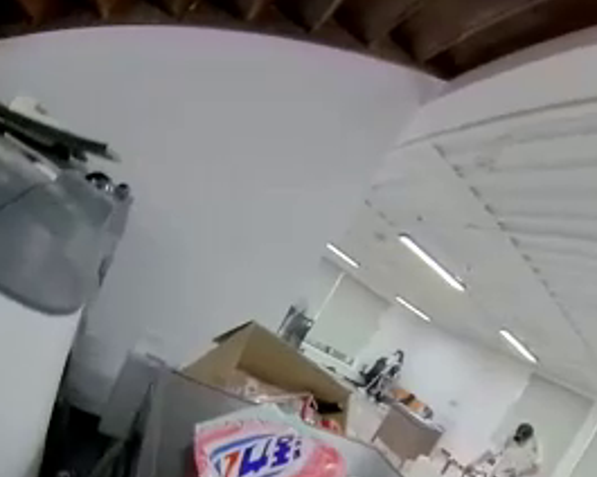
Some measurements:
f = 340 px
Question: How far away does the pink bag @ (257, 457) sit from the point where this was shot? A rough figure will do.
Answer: 0.3 meters

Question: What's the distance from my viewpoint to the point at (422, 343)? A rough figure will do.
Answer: 6.6 meters

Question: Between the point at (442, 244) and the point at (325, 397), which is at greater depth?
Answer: The point at (442, 244)

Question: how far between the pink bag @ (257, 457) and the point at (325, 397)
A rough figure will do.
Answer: 1.0 meters

